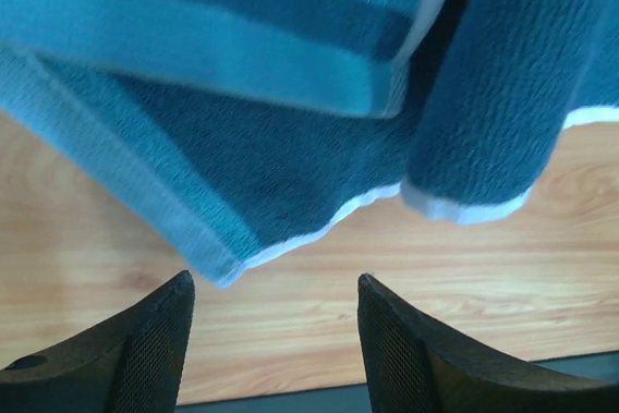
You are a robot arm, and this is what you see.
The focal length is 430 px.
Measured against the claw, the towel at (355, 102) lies right.
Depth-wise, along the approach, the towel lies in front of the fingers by 0.4 inches.
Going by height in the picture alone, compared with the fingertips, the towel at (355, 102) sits higher.
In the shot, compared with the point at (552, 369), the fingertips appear higher.
